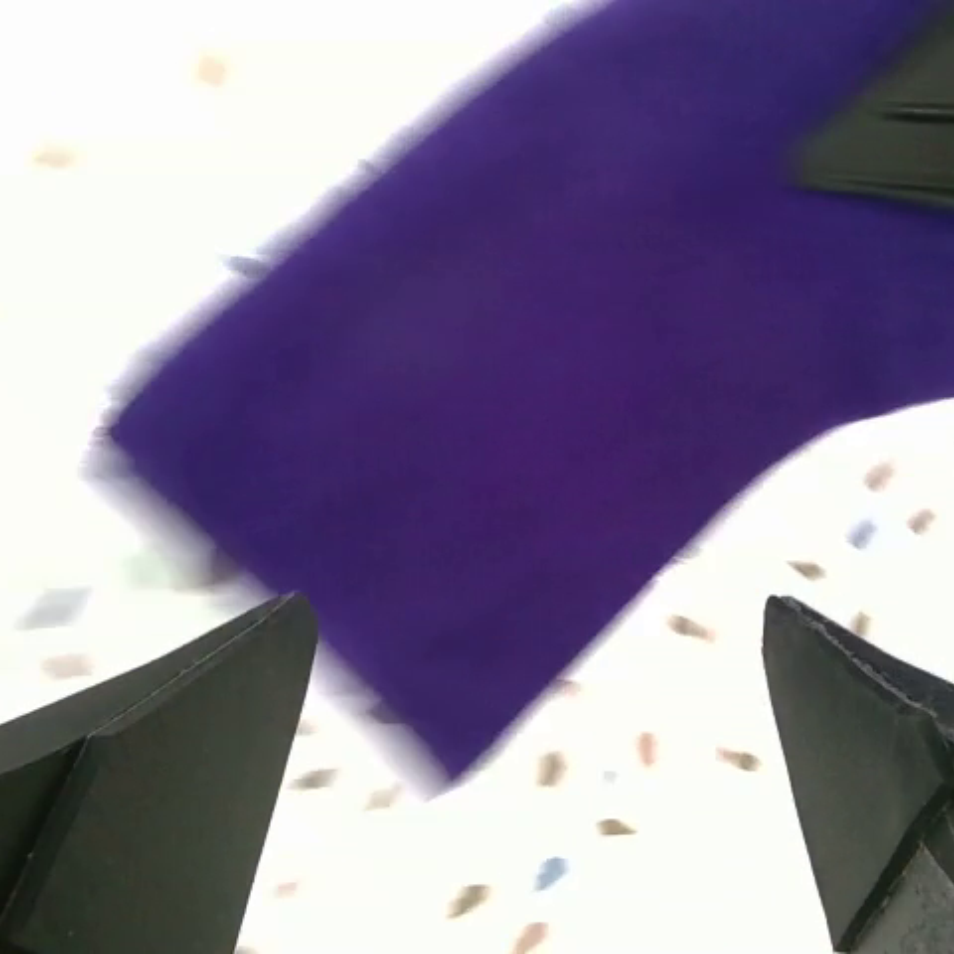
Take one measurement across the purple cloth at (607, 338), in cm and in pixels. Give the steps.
True size ≈ 15.9 cm
Endpoints: (454, 114), (722, 506)
Size in the image = √((722 - 454)² + (506 - 114)²) = 475 px
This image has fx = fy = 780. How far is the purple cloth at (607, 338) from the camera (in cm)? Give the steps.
Depth = focal length × true size / size in the image = 780 × 15.9 / 475 = 26.1 cm
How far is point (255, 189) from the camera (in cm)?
25.5
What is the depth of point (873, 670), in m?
0.102
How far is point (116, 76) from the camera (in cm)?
24.1
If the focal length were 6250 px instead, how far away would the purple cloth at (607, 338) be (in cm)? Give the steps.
Depth = focal length × true size / size in the image = 6250 × 15.9 / 475 = 209.2 cm
